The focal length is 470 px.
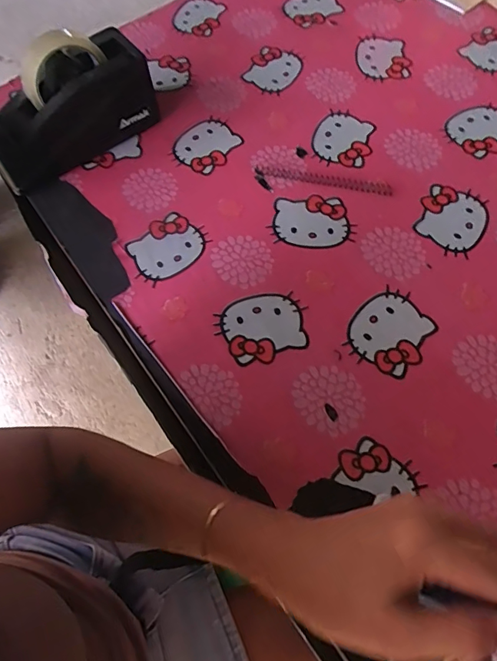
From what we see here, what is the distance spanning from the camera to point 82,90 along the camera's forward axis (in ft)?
1.620

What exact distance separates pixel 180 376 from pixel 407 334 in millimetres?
226

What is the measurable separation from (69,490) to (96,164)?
0.402 meters

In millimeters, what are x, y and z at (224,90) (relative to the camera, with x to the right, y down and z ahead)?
(-32, -327, 624)

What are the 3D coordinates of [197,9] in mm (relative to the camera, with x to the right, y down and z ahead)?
(-80, -503, 715)

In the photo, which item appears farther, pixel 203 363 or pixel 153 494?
pixel 203 363

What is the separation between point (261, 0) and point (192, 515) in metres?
0.766

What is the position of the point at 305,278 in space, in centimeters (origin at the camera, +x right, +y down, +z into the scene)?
(6.0, -5.5, 49.2)

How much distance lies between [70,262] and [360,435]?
0.355m

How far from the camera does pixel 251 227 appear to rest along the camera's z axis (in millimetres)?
520

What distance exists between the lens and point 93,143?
21.57 inches

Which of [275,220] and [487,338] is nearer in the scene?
[487,338]

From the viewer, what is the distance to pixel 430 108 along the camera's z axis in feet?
1.944

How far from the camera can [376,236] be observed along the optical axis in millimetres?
511

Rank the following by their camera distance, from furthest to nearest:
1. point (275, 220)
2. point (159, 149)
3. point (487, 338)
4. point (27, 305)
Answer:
point (27, 305) > point (159, 149) > point (275, 220) > point (487, 338)

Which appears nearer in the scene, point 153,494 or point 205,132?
point 153,494

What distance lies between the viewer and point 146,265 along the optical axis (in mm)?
501

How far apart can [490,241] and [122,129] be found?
447 mm

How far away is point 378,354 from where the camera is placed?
0.454m

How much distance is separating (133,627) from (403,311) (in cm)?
37.6

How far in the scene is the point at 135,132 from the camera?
1.900 feet

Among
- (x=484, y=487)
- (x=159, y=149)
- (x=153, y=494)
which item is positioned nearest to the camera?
(x=153, y=494)

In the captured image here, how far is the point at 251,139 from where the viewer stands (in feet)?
1.903
